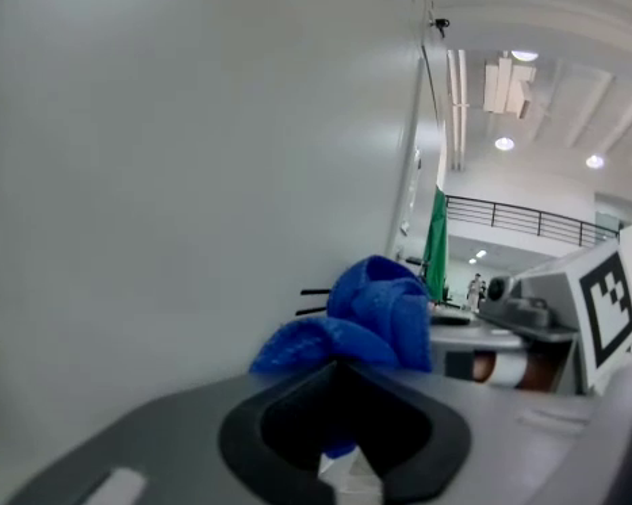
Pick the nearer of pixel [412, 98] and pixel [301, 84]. pixel [301, 84]
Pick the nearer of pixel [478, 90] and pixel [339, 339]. pixel [339, 339]
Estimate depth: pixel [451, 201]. 5.1 m
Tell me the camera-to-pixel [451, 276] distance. 5.7 m
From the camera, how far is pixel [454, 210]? 5.0 m
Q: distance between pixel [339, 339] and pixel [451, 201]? 6.5 m
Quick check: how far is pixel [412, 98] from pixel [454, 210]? 6.2 m
